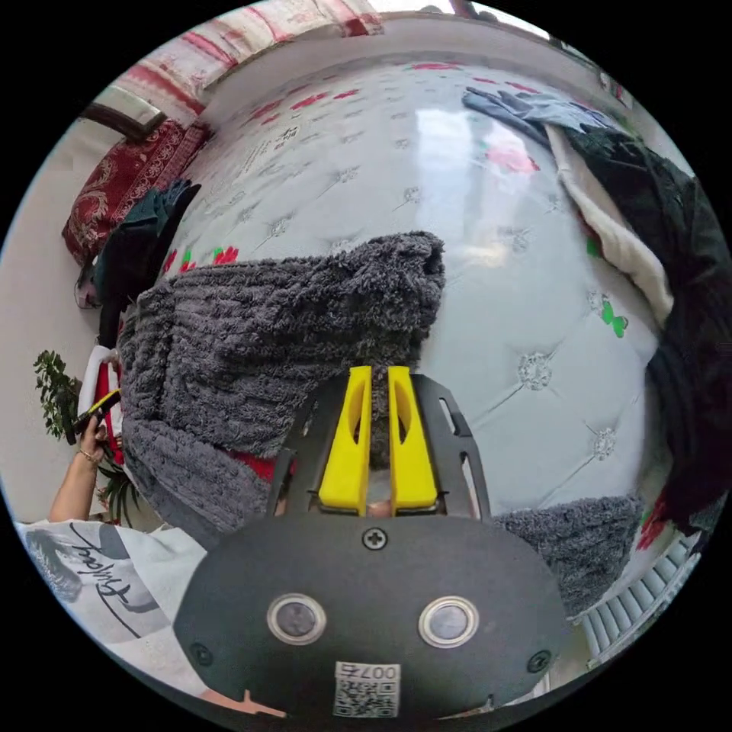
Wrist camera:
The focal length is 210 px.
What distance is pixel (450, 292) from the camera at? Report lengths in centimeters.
18.9 centimeters.

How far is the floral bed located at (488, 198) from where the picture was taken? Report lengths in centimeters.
18.2 centimeters.

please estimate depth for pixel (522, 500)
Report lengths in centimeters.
15.2 centimeters.

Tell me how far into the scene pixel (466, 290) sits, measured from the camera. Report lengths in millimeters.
184 millimeters.

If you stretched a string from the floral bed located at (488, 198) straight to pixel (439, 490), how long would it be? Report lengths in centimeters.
30.3 centimeters.

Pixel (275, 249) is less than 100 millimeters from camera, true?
No.

